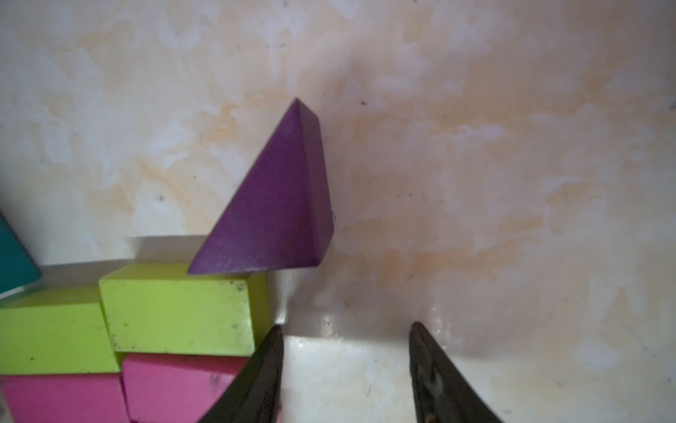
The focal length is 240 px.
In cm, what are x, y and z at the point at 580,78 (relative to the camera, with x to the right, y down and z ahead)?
(7.9, -4.0, 7.7)

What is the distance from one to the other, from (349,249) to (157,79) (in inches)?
3.77

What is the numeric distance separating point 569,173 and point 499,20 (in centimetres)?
5.4

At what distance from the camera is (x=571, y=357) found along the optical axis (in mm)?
94

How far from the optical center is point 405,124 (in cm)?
8.4

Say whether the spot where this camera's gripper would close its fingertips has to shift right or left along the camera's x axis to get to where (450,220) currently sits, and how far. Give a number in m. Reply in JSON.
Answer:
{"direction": "right", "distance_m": 0.041}

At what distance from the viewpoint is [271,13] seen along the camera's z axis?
0.08m

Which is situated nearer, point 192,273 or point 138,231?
point 192,273

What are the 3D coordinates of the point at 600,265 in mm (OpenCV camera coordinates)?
(96, 19, 87)

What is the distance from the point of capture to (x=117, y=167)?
0.10m

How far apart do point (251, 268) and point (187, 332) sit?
0.05m

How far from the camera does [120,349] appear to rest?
9.5 cm

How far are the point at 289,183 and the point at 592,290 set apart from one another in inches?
4.58

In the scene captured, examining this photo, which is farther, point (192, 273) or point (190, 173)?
point (190, 173)

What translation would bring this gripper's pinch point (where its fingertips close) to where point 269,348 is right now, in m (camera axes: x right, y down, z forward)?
(-0.025, -0.005, -0.012)

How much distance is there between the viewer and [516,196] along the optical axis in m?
0.09

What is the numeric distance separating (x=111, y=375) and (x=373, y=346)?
0.11 meters

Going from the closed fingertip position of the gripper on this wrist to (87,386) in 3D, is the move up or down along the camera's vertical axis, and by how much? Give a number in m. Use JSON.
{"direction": "down", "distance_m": 0.019}

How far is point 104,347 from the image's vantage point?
9.5 centimetres

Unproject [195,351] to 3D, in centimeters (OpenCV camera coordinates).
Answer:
(-5.5, 5.1, 9.2)

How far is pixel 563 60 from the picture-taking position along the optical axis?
0.08m

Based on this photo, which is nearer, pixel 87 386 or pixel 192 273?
pixel 192 273

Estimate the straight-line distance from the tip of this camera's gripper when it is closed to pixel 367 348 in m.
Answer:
0.01

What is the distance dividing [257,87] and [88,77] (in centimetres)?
6.9

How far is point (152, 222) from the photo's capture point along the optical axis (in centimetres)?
10.1
